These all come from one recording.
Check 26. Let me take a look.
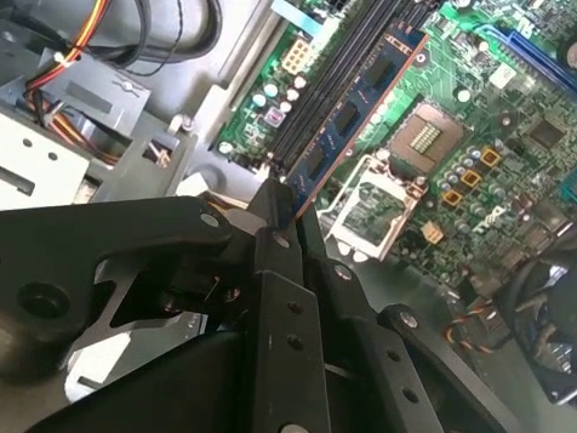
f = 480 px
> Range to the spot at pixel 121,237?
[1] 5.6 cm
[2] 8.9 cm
[2] 8.9 cm
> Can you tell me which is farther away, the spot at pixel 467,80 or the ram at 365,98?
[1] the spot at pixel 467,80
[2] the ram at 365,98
[1] the spot at pixel 467,80
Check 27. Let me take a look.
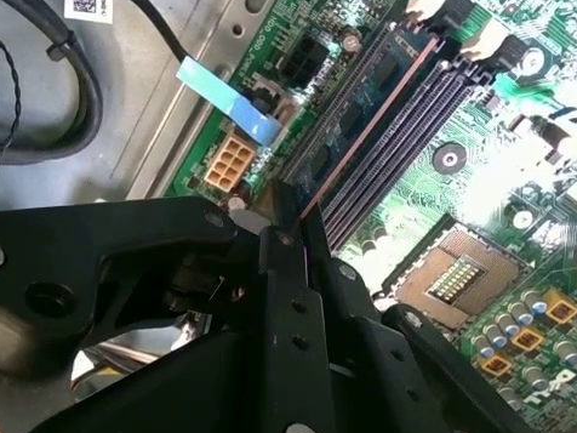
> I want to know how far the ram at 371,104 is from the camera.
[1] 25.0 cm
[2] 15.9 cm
[2] 15.9 cm
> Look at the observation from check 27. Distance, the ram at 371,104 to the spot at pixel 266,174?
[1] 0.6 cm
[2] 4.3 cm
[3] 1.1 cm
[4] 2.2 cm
[2] 4.3 cm
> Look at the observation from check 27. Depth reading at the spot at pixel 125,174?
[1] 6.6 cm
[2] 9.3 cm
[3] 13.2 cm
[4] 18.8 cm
[4] 18.8 cm
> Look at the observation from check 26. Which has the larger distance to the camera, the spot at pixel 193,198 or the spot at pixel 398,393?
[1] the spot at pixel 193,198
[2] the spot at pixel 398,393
[1] the spot at pixel 193,198
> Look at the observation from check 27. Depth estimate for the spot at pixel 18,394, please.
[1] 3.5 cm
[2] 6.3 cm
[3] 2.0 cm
[2] 6.3 cm
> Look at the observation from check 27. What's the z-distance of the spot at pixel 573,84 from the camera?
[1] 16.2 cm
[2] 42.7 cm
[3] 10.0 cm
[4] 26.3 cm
[1] 16.2 cm
